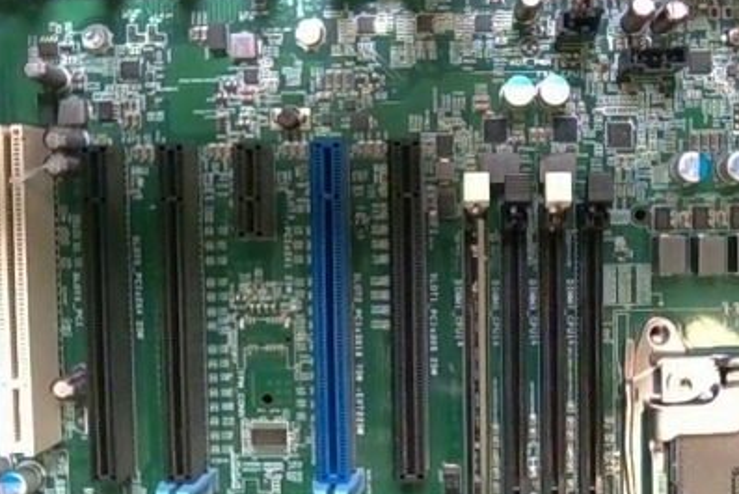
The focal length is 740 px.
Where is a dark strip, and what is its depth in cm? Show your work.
Location: (103, 166)
Endpoints: (102, 147), (112, 479)
Apparent span = √((112 − 102)² + (479 − 147)²) = 332 px
Physical span ≈ 8.9 cm
Distance = focal length × physical span ÷ apparent span = 740 × 8.9 ÷ 332 = 19.8 cm
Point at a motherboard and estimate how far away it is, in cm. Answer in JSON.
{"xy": [315, 271], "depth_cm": 19.6}
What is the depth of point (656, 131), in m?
0.199
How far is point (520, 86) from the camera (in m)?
0.192
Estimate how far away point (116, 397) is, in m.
0.197
